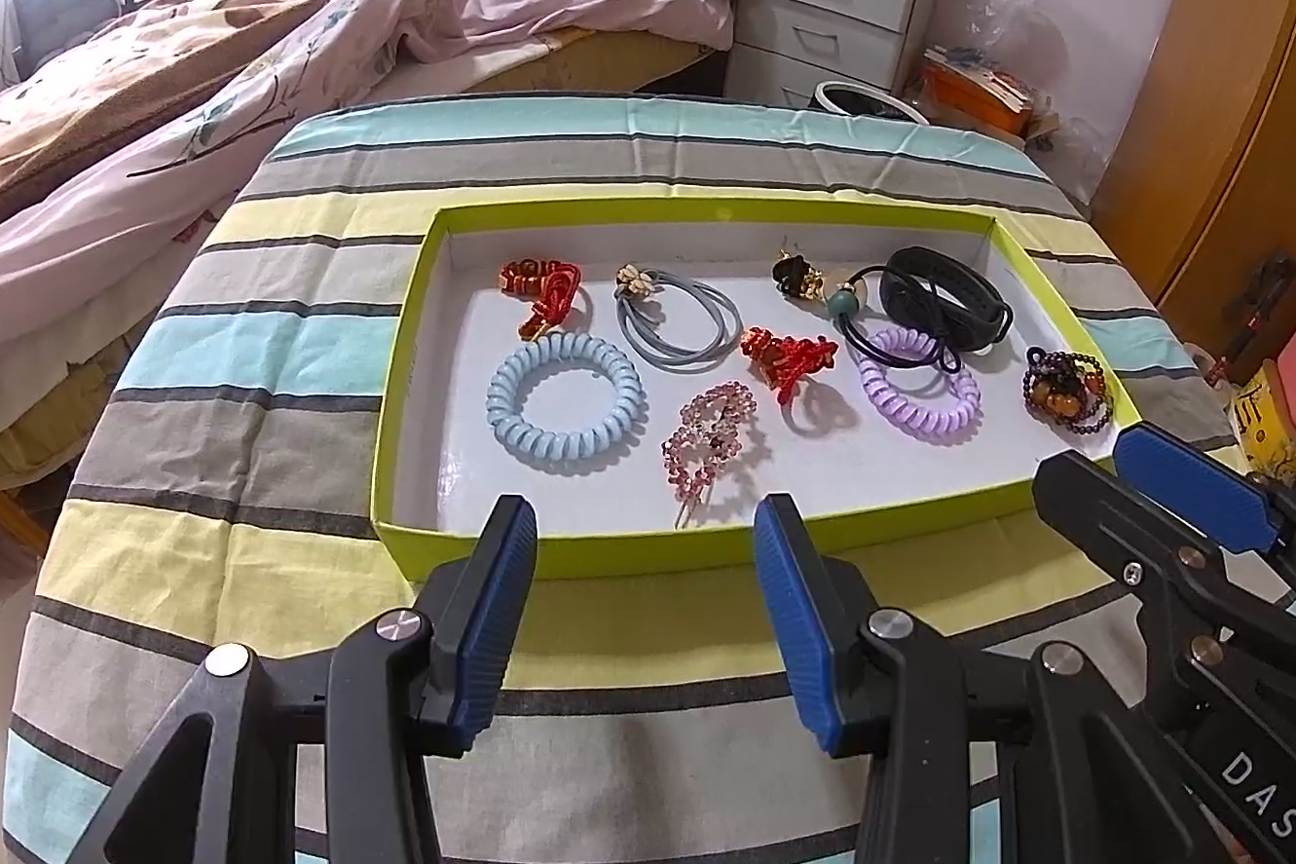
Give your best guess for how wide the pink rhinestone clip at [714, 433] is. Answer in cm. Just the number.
2.2

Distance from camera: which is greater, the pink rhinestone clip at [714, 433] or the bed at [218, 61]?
bed

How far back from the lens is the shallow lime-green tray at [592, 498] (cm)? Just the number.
18.7

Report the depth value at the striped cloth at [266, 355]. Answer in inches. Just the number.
8.3

